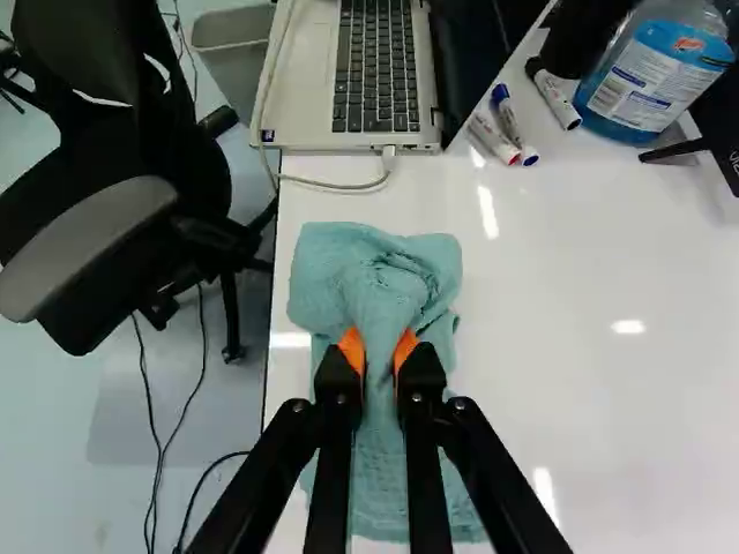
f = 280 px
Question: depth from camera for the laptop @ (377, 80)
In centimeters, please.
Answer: Roughly 34.4 cm.

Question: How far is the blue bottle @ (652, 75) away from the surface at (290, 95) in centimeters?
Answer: Roughly 38.8 cm.

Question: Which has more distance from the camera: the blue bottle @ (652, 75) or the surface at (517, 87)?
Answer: The surface at (517, 87).

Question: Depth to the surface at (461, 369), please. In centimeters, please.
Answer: Roughly 24.0 cm.

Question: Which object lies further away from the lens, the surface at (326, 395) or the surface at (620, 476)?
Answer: The surface at (620, 476).

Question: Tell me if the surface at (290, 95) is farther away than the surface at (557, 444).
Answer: Yes.

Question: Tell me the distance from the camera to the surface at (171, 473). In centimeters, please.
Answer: Roughly 88.1 cm.

